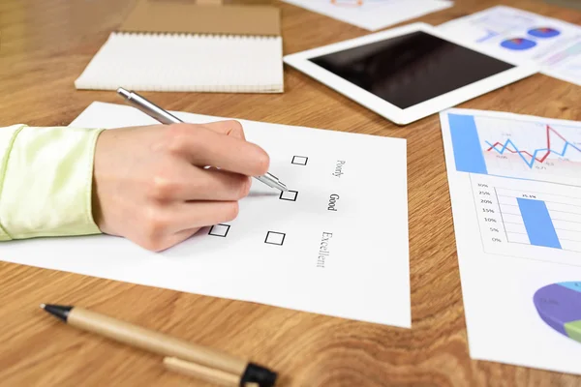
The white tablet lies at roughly 0.80 metres from the camera.
